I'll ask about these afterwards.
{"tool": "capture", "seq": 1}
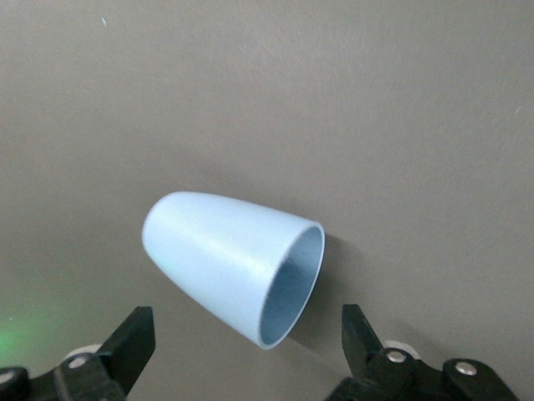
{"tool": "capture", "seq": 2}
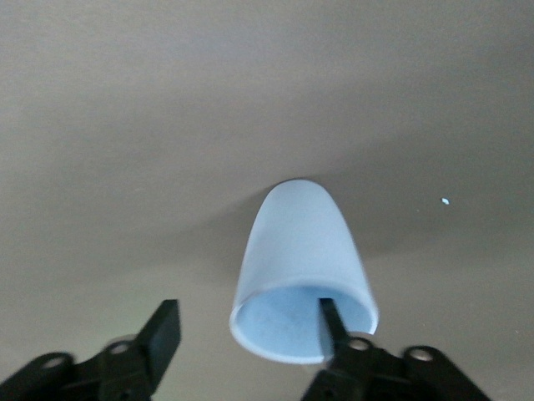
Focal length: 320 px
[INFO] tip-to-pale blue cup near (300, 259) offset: 2.7 cm to the right, 3.2 cm up and 1.0 cm forward
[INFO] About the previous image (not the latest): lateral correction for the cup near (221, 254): left
